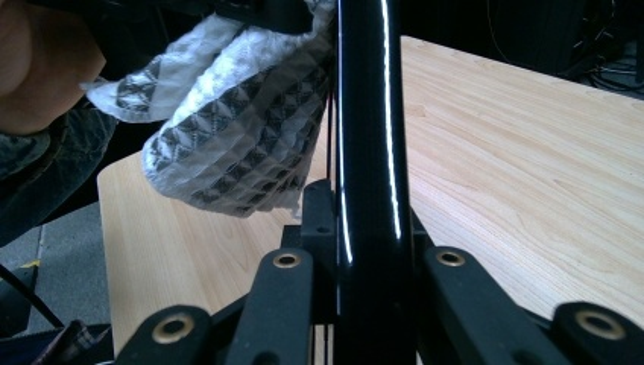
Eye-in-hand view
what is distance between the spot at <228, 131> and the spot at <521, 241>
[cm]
My estimate is 26.5 cm.
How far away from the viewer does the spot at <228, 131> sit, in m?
Looks like 0.127 m.
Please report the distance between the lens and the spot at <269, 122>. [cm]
About 14.4 cm from the camera.
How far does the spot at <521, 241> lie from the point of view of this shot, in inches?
Close to 11.0 in.
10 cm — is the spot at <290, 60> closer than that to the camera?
No
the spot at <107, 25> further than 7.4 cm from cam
Yes
